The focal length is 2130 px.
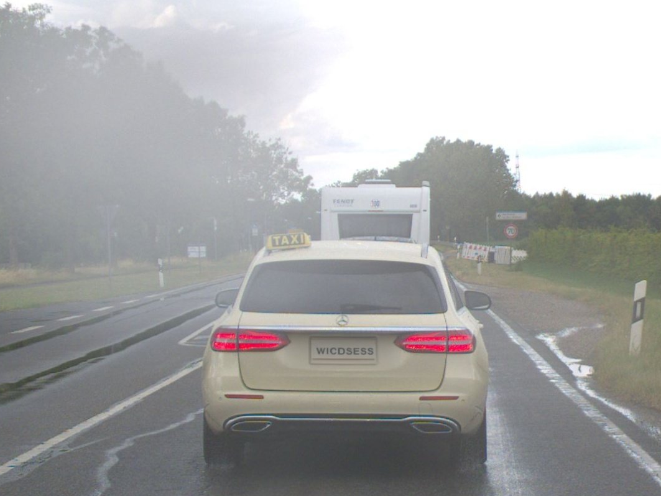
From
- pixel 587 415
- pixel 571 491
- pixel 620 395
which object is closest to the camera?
pixel 571 491

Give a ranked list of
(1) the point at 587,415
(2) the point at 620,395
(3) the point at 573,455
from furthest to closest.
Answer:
(2) the point at 620,395 → (1) the point at 587,415 → (3) the point at 573,455

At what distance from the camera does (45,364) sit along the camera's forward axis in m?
25.9

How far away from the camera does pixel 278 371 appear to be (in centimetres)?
1275

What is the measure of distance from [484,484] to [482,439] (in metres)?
0.35

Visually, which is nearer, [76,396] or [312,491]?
[312,491]

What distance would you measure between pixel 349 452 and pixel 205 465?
86 centimetres

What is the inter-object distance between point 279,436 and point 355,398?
52 cm

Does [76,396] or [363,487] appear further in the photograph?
[76,396]

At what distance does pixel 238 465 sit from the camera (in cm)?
1311

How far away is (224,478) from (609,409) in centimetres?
600

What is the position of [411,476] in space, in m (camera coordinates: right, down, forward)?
(0.49, 1.36, 12.79)

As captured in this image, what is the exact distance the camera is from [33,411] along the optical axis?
18.8m

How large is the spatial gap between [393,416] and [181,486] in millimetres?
1365

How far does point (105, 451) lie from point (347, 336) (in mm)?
3111

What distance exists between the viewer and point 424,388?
41.7 feet

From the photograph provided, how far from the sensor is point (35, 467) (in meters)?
13.9

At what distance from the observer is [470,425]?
500 inches

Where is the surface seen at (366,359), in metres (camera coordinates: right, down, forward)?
(0.22, 0.66, 12.81)

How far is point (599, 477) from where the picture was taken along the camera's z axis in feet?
43.2

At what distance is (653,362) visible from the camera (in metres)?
21.9

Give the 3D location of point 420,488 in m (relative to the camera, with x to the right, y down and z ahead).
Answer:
(0.53, 1.41, 12.59)

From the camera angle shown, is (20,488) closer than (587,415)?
Yes
